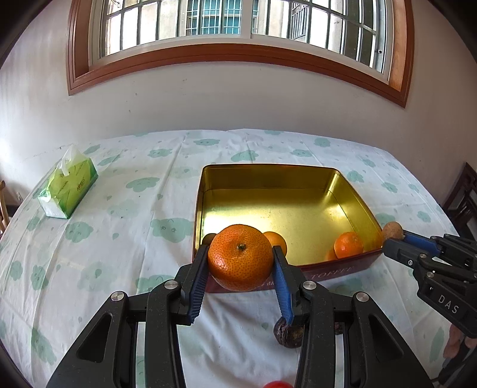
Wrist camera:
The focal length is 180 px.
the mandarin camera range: 9.6 cm
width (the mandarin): 3.8 cm
